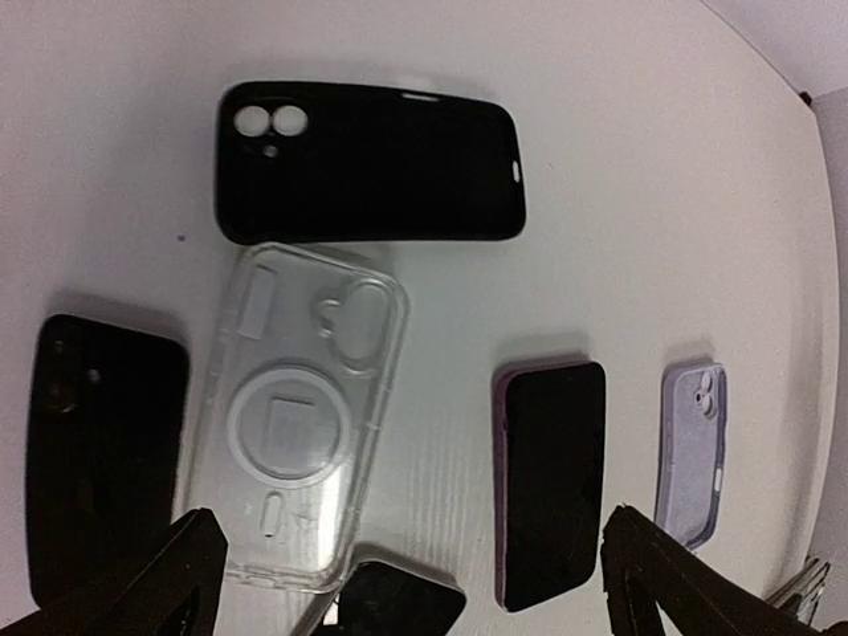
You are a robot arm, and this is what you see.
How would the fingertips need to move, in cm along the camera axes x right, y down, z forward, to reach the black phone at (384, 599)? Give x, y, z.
-1.3, 9.1, 10.0
